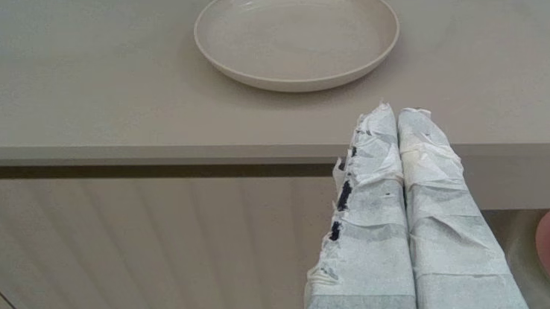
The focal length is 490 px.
plate (x, y) - (x=295, y=32)
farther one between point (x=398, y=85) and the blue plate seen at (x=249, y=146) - not in frame
the counter seen at (x=65, y=74) depth from viewpoint - 19.3 in
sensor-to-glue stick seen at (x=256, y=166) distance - glue stick not found
